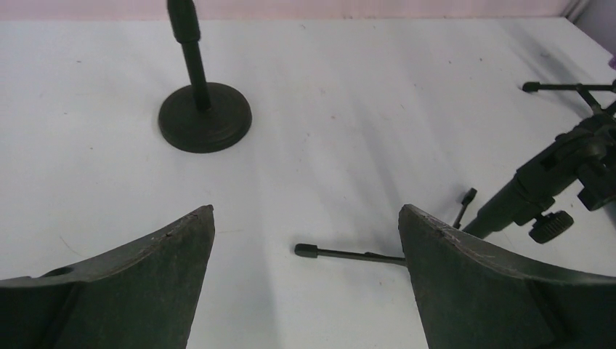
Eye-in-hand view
(1) camera to pixel 365,106 distance pls
Tell me briefly.
Solution: 43.2 cm or so.
(2) What's the camera depth reading for pixel 279,267? Tell me briefly.
Solution: Somewhere near 28.9 cm.
(3) How far are pixel 365,106 and pixel 87,302 from each other? Tell me briefly.
Solution: Somewhere around 40.6 cm.
(4) From the camera's point of view, is pixel 79,133 more than 80 cm away?
Solution: no
